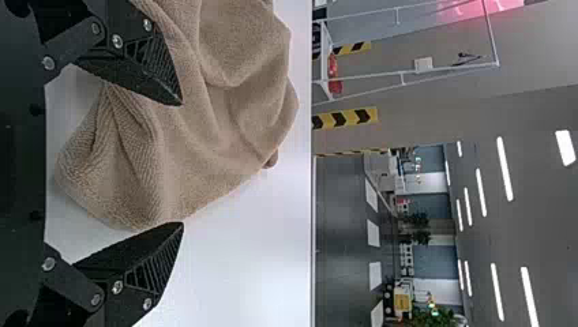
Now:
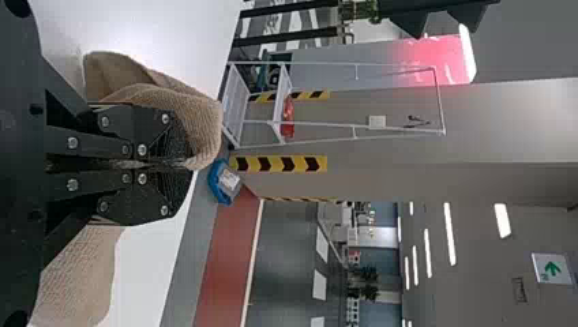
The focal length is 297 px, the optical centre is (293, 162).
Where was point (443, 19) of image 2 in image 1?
out of view
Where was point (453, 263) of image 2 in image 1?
[510, 199]
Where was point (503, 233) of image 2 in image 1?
[567, 161]
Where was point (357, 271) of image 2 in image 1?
[407, 218]
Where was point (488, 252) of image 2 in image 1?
[550, 183]
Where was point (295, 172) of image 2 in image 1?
[346, 126]
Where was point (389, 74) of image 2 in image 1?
[432, 12]
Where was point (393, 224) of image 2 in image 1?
[441, 168]
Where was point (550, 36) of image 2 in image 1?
out of view
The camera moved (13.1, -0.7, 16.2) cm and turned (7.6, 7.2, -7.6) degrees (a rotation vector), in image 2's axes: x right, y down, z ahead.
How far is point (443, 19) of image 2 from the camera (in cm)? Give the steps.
In image 1: out of view, so can't triangulate
Depth ≈ 590.9 cm
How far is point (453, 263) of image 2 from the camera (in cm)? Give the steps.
In image 1: (510, 199)
Lens distortion: small
With the camera's turn undone = (510, 199) rotated by (-7.6, -7.2, 7.6) degrees = (454, 260)
Shift in y = 260 − 263 = -3 px, too small to triangulate
Depth ≈ 560.0 cm
